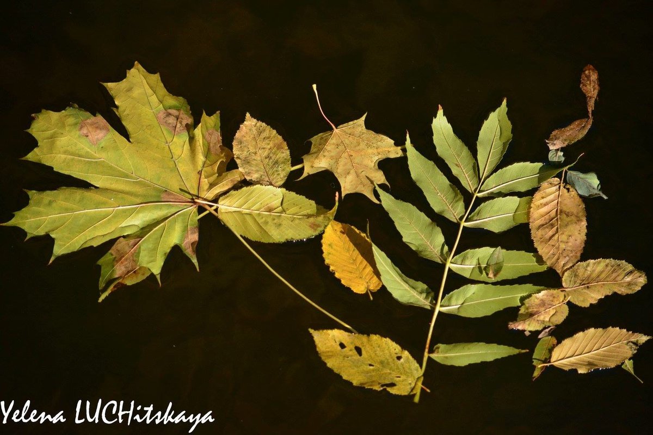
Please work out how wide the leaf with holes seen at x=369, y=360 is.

around 4.0 cm

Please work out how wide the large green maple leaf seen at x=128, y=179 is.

around 15.8 cm

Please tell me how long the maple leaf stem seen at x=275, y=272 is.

around 16.2 cm

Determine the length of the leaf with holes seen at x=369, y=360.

around 9.0 cm

